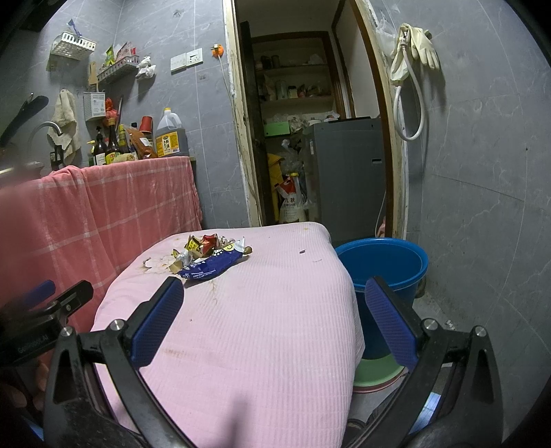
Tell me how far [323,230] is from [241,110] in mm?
649

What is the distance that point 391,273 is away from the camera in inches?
21.74

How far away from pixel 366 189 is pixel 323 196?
11.36 inches

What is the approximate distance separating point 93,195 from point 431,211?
1209 mm

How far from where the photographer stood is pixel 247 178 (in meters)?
0.917

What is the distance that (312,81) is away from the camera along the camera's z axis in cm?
184.7

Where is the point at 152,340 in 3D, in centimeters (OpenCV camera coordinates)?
(-5.0, 5.1, 6.8)

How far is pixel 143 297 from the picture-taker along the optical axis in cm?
28.7

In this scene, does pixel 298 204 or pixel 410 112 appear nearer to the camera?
pixel 410 112

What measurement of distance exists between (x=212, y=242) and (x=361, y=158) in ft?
3.644

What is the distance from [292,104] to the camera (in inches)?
76.65

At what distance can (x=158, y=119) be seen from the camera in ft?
2.762

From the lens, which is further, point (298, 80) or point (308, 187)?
point (298, 80)

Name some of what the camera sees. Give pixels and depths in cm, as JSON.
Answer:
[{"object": "round blue plastic bucket", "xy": [385, 261], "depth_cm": 56.7}]

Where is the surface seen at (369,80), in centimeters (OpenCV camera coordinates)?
(72.2, -102.7, 119.3)

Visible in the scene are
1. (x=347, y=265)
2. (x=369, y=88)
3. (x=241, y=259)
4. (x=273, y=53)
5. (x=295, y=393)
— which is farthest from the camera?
(x=273, y=53)

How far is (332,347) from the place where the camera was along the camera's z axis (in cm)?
18.6

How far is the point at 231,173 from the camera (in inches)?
35.63
